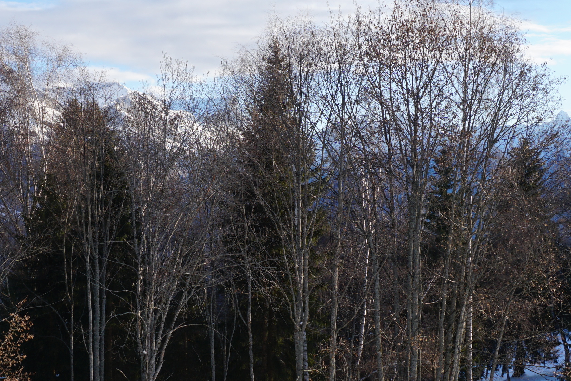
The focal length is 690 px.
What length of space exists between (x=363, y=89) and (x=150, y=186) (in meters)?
6.07

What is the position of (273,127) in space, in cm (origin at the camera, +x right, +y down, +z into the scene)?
(-34, -162, 1856)

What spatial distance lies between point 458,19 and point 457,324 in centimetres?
794

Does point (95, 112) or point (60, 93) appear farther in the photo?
point (60, 93)

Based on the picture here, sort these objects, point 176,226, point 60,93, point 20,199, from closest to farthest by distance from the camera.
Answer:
point 176,226 < point 20,199 < point 60,93

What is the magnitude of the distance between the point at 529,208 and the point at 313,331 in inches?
328

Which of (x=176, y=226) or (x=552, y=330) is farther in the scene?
(x=552, y=330)

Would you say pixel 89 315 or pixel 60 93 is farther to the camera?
pixel 60 93

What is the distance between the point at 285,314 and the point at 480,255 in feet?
20.6

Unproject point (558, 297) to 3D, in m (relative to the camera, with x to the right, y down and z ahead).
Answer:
(10.00, 3.95, 25.27)

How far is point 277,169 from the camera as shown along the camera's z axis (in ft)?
59.7

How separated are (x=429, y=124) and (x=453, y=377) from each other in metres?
6.62

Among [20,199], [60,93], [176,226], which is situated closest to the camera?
[176,226]

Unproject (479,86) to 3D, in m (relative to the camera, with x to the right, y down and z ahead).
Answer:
(4.89, -2.57, 18.02)

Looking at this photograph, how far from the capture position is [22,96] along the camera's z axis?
25088 millimetres

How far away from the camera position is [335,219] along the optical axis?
2067 cm

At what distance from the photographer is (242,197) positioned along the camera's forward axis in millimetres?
20527

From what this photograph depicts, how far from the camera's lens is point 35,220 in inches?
800

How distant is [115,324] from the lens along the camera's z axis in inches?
786

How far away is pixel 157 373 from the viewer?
18637 millimetres

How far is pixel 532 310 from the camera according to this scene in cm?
2272

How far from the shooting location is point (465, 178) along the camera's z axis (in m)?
18.4

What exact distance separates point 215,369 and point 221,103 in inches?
330
